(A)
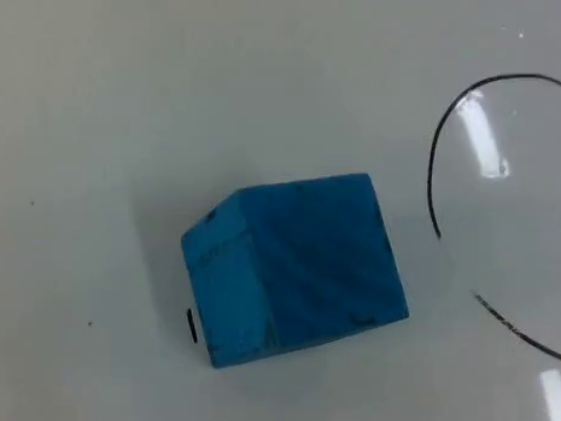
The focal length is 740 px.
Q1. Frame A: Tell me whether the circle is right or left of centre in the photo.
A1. right

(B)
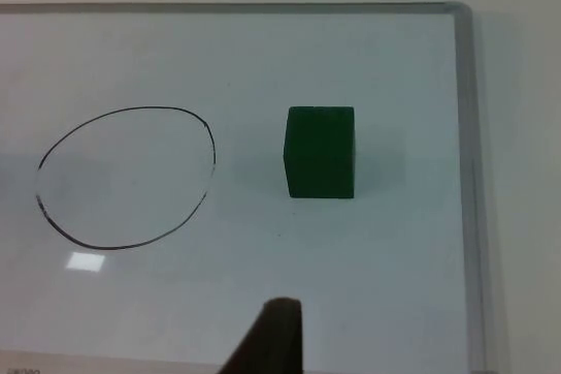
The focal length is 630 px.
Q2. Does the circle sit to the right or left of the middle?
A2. left

